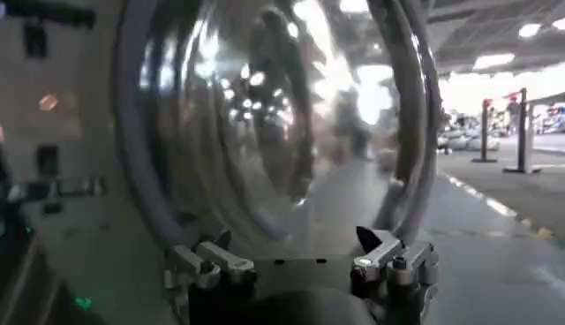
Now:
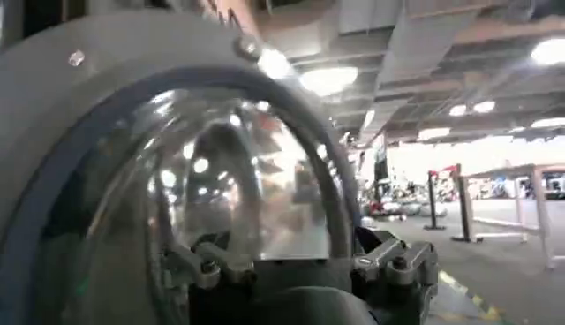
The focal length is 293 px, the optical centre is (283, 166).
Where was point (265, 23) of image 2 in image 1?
out of view
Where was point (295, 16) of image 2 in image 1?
out of view
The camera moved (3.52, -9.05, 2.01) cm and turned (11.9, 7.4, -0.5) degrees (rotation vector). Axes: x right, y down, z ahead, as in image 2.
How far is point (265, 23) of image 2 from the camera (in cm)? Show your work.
Same point in image 1: out of view, so can't triangulate
Estimated depth ≈ 577.3 cm
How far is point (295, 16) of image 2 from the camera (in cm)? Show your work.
Same point in image 1: out of view, so can't triangulate
Estimated depth ≈ 560.6 cm
